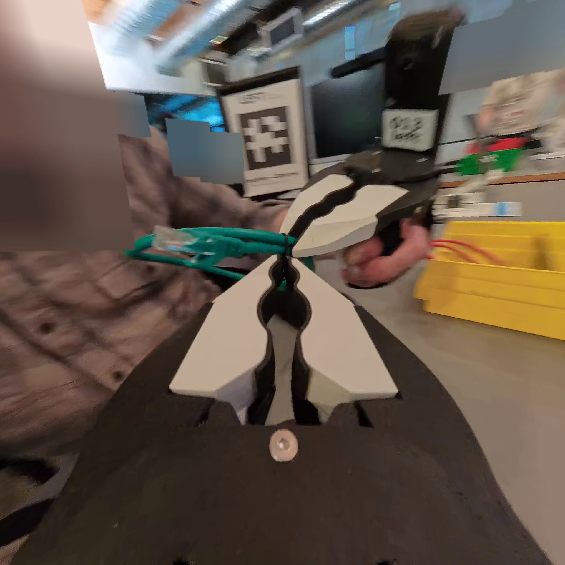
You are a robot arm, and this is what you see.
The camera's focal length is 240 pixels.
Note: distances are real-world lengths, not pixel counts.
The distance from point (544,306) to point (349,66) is 3.94 m.
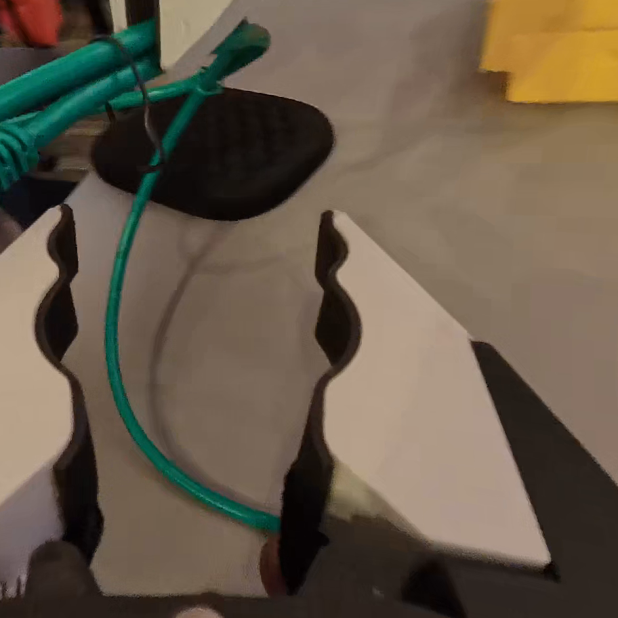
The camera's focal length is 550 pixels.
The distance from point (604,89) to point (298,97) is 0.20 m.
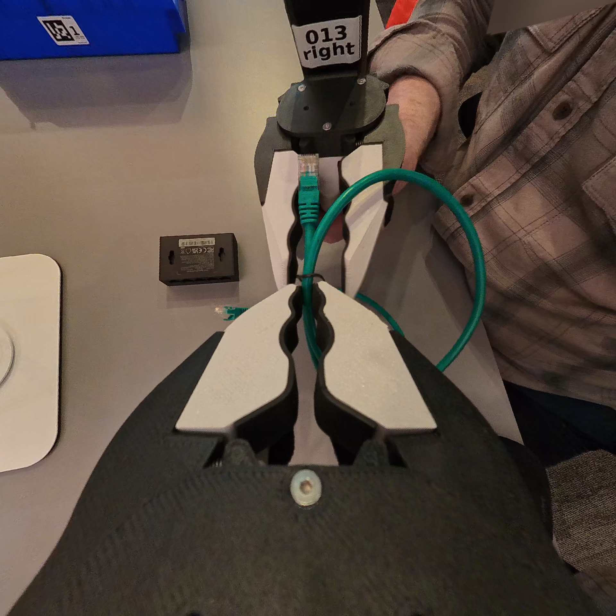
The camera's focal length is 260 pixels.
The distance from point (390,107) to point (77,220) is 0.37 m.
